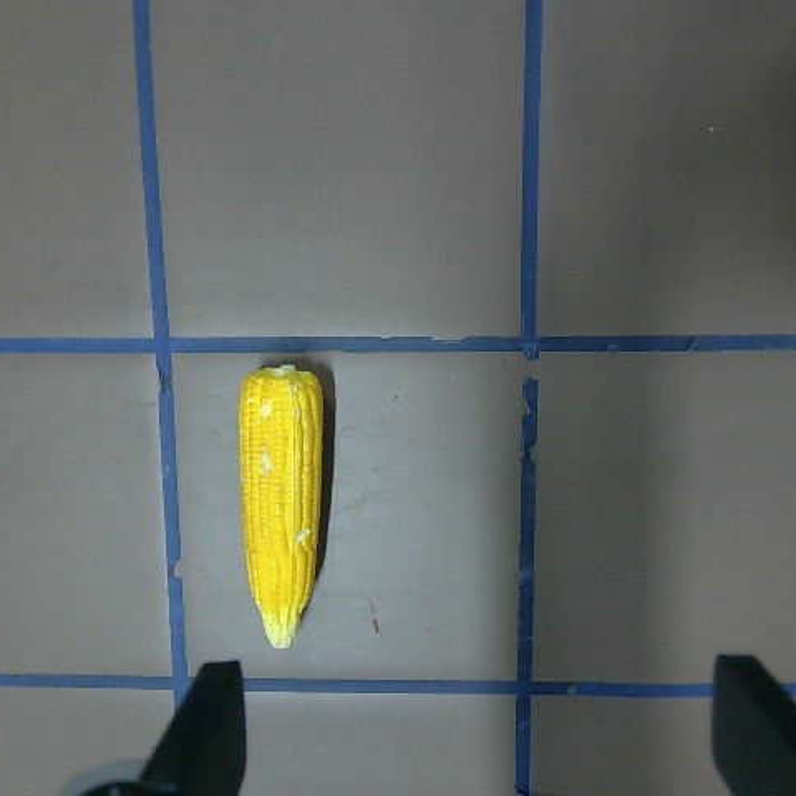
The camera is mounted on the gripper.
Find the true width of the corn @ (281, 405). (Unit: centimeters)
4.8 cm
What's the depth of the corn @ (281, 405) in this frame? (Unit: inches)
18.4 in
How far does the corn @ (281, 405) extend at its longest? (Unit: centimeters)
18.7 cm
